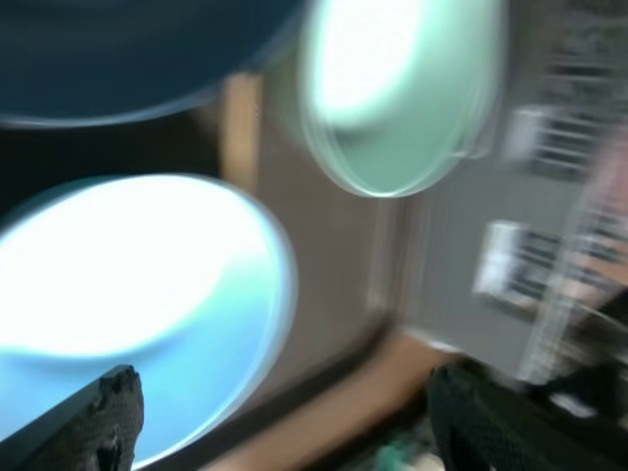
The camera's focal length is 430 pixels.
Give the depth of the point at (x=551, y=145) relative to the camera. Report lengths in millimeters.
242 mm
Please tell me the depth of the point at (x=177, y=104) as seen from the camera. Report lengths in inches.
4.8 in
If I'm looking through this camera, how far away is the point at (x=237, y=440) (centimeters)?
27.1 cm
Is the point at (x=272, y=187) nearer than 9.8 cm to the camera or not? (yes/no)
no
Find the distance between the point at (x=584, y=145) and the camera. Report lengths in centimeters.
23.0 cm
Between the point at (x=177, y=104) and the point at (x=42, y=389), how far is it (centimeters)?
12.7 cm
